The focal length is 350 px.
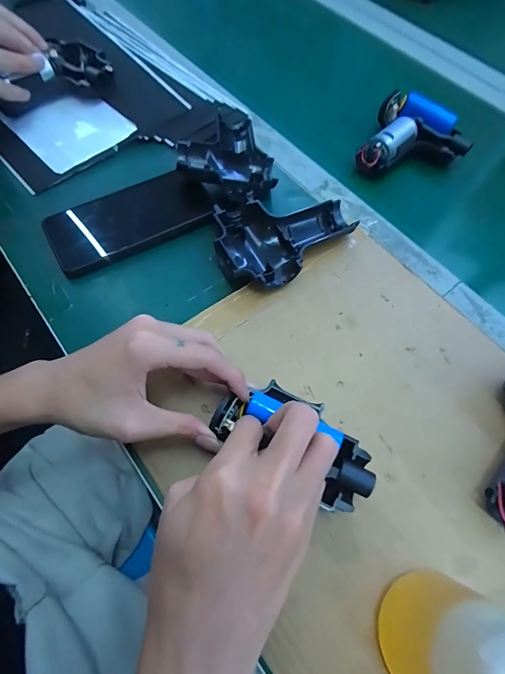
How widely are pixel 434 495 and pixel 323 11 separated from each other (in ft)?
2.967

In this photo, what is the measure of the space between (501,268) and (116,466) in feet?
2.540

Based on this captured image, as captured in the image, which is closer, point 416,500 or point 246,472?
point 246,472

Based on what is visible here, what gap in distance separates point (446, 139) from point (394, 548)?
442 mm

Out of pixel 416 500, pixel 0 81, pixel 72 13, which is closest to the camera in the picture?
pixel 416 500

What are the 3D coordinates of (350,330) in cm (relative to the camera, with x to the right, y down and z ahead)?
(8.8, -0.6, 31.8)

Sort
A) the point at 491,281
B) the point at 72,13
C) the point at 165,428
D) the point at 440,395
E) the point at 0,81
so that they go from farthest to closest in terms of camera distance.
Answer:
the point at 491,281 > the point at 72,13 > the point at 0,81 > the point at 440,395 > the point at 165,428

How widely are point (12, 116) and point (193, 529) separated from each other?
50.9 cm

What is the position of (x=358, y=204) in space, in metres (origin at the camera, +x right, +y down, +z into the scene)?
(0.119, -0.150, 0.395)

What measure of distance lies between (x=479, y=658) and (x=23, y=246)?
0.434 metres

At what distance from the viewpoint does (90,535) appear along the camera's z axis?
420mm

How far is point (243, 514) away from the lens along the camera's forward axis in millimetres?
165

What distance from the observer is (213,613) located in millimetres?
158

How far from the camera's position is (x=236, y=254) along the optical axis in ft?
1.116

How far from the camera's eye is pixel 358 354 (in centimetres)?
30.7

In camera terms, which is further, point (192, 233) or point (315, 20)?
point (315, 20)

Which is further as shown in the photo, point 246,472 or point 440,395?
point 440,395

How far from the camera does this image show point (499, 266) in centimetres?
70.2

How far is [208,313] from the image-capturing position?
320mm

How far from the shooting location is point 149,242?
35.0cm

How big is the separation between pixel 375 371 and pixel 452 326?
0.090 m

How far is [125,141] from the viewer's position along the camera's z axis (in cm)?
41.3

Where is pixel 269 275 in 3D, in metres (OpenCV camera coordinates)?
(0.016, -0.057, 0.326)
